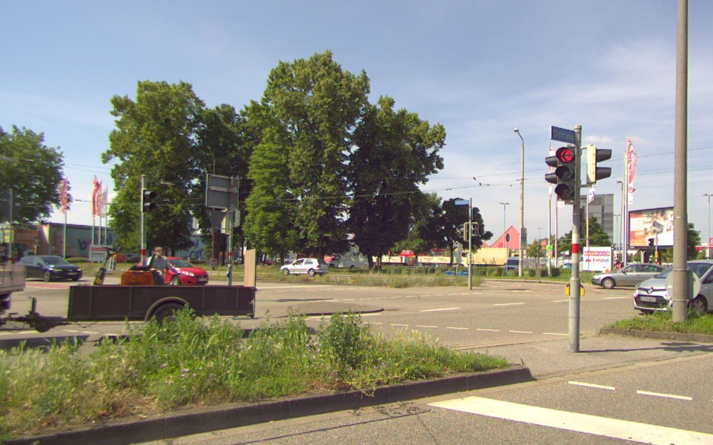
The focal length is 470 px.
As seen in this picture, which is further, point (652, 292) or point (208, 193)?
point (208, 193)

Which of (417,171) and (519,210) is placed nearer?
(519,210)

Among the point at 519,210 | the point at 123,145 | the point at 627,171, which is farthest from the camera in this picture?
the point at 123,145

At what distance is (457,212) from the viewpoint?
53.6 meters

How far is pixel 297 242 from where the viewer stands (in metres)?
50.1

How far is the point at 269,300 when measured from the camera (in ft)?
30.1

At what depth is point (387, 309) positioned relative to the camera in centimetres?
1346

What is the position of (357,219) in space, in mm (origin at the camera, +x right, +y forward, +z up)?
(148, 53190, 336)

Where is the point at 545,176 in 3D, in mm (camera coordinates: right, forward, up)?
(3040, 7525, 712)

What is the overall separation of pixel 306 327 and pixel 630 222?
3369 centimetres

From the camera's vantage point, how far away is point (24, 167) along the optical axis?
74618 mm

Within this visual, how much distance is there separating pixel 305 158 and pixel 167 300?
38787 mm

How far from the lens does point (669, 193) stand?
8509 millimetres

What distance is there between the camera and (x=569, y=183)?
7.12 m

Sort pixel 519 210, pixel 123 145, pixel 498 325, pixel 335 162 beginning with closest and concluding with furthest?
pixel 498 325 < pixel 519 210 < pixel 335 162 < pixel 123 145

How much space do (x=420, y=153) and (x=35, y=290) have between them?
49.5 meters

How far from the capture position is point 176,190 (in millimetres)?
58286

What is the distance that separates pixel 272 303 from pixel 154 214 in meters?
58.0

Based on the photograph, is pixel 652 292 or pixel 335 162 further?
pixel 335 162

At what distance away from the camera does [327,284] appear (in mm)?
23288

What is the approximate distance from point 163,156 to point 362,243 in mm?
26531

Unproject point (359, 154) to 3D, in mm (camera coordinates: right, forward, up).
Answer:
(381, 53460, 7254)

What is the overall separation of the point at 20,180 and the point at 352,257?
52.7 meters
